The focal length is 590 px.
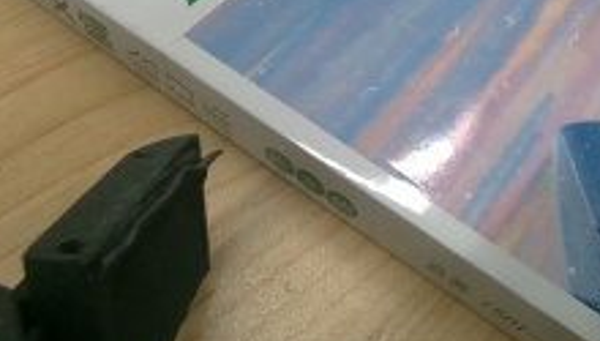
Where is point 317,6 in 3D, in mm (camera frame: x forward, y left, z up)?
(119, -4, 34)

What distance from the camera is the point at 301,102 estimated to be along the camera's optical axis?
0.108m

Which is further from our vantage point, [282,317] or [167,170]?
[282,317]

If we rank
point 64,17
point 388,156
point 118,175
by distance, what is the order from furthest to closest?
point 64,17 → point 388,156 → point 118,175

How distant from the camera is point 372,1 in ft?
0.397

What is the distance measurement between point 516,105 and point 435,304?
41mm

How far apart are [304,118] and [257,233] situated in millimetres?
24

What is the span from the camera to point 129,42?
0.120m

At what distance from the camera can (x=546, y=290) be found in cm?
9.3

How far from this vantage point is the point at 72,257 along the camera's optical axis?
0.064 m

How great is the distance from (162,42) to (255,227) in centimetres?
3.9

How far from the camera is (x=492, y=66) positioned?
114mm

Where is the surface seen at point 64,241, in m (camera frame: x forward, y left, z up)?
(0.067, 0.025, -0.008)

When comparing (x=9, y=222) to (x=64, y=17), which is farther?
(x=64, y=17)

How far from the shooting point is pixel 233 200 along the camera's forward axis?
0.383 feet

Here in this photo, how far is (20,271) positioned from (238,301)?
38 millimetres

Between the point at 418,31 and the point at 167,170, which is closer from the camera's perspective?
the point at 167,170

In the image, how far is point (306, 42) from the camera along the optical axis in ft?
0.377

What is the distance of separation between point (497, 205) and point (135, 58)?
0.078 m

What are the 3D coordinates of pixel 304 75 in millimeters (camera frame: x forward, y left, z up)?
(111, -1, 18)

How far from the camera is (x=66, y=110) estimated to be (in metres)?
0.125

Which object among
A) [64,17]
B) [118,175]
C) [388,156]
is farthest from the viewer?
[64,17]

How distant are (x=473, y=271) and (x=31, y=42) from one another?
0.341ft
